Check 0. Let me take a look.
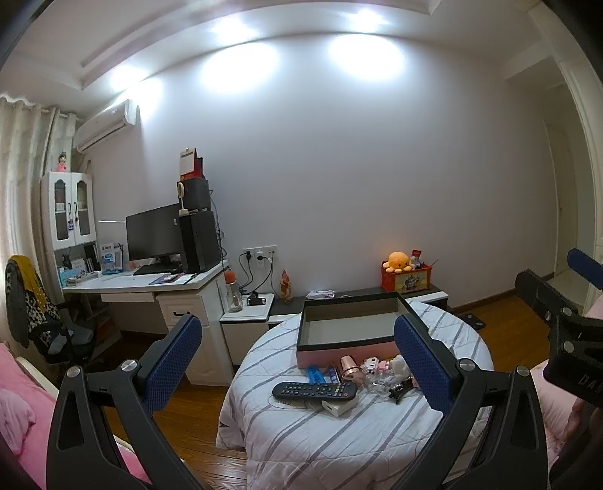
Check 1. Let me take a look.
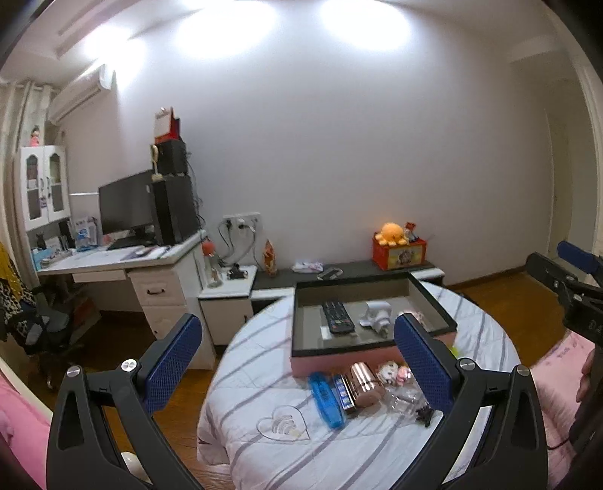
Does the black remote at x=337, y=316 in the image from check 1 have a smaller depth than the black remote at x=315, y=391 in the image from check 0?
no
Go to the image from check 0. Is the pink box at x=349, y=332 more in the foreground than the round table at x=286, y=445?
no
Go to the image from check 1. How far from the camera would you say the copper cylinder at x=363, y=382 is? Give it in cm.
25.8 centimeters
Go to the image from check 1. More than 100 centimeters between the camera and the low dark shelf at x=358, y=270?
yes
